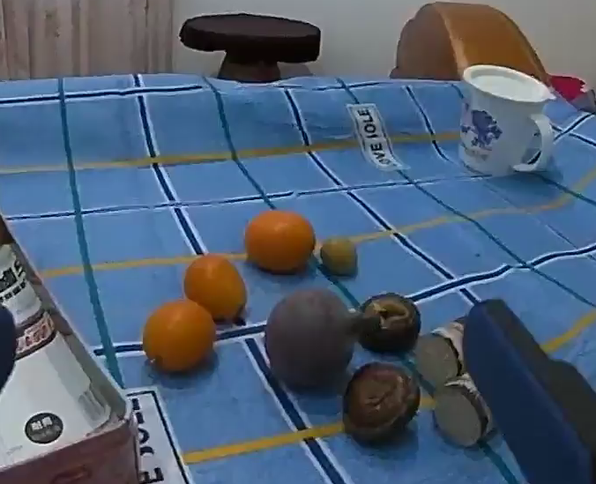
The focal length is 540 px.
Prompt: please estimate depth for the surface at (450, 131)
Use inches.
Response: About 24.0 in.

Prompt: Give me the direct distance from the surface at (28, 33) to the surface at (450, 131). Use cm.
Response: About 140.5 cm.

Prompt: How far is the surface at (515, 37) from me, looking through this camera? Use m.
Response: About 1.437 m.

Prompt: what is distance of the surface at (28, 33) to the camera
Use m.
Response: About 1.434 m.

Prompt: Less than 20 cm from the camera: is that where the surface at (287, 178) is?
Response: No.

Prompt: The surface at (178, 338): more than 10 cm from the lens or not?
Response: Yes.

